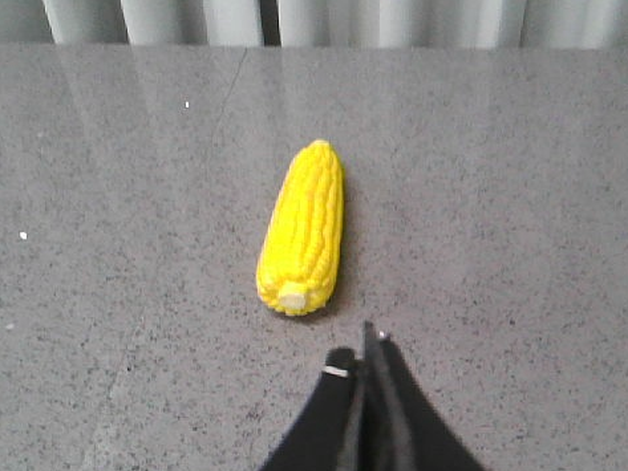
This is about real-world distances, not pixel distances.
spatial distance the spot at (385, 24) to the spot at (315, 293)	41.5 cm
measured distance the spot at (458, 466) to the spot at (55, 5)	77.6 cm
the spot at (315, 293)/the spot at (458, 466) closer to camera	the spot at (458, 466)
the spot at (284, 360) distance to camera	39.6 cm
the spot at (13, 132) or the spot at (55, 5) farther away	the spot at (55, 5)
the spot at (385, 24) depth estimate	70.8 cm
the spot at (618, 16) z distance from camera	68.5 cm
